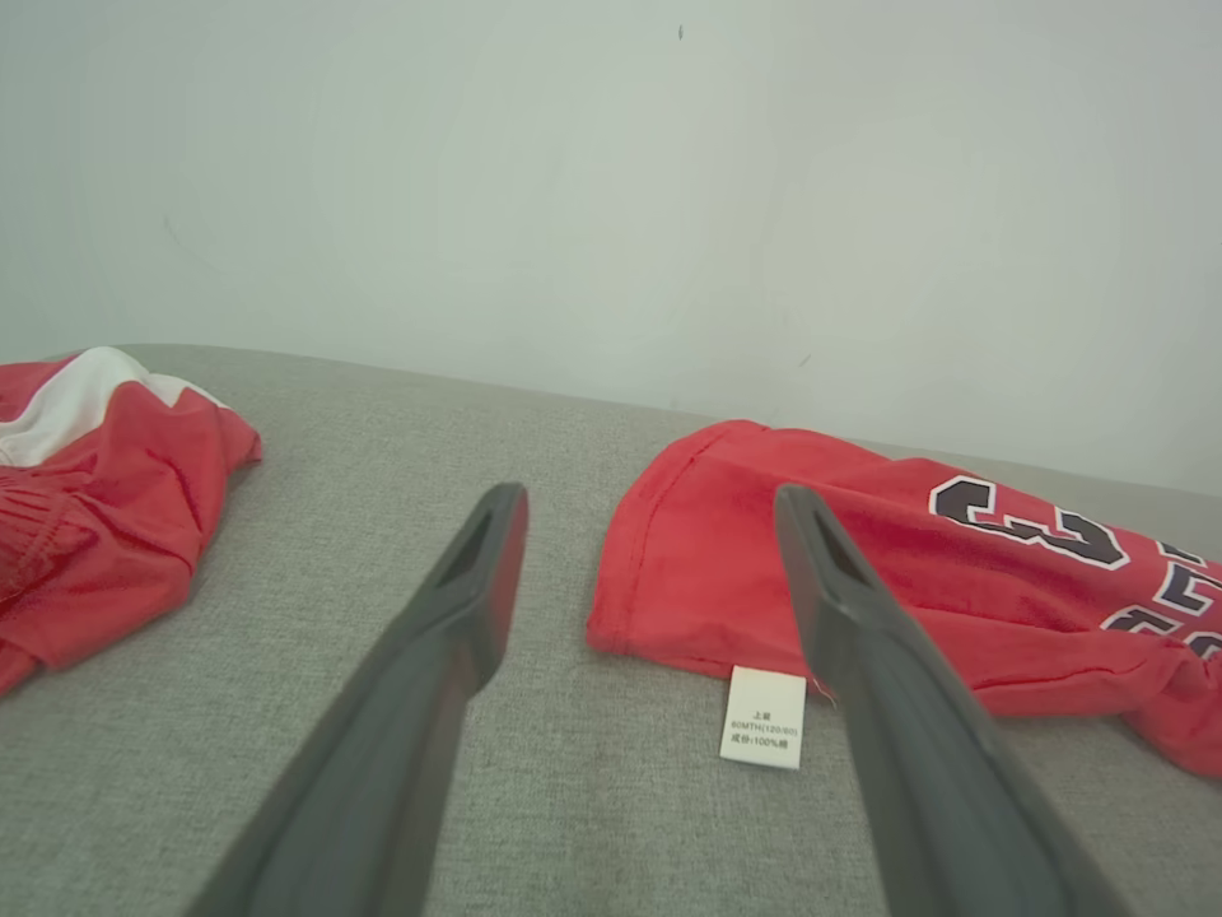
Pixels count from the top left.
**Question:** 4 centimetres: is the white care label wider than that? True or false?
**Answer:** False.

**Question:** Distance from camera: which is greater, the garment at [1207, 679] or the grey cushion?
**Answer:** The garment.

